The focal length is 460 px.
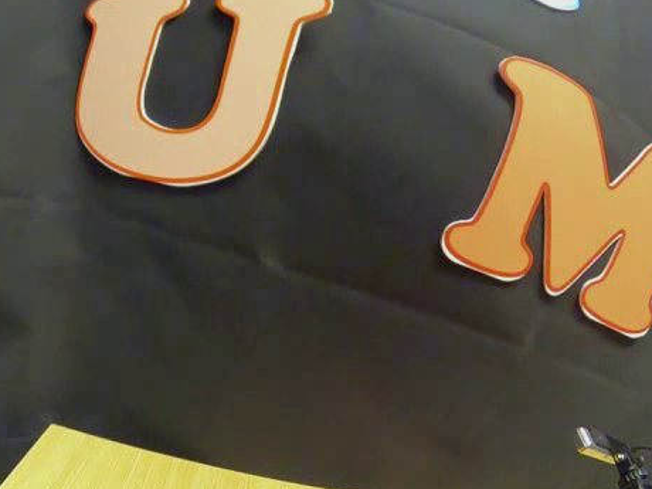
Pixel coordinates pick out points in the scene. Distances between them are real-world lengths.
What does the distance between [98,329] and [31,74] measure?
0.39 m

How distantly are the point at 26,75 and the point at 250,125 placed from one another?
299 millimetres

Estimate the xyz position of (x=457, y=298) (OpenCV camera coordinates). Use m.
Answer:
(0.154, 0.064, 0.515)

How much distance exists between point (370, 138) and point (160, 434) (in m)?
0.49

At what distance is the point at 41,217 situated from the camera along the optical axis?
1.559ft

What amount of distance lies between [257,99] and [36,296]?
1.218 feet

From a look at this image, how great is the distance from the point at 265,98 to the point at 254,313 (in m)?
0.28

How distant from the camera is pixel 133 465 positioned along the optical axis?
45.8 cm

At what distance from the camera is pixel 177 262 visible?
0.50 m

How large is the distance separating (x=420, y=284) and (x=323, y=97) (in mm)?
257

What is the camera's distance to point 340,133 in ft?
1.59

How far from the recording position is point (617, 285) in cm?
51.0

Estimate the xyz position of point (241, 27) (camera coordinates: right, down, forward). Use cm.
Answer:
(-7.7, -29.0, 46.4)

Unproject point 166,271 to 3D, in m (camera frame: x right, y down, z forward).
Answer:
(-0.183, 0.031, 0.500)

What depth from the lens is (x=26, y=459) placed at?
38.6cm

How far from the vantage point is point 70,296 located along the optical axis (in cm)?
48.5

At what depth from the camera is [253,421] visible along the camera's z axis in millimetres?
521

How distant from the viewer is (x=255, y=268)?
50.2 centimetres
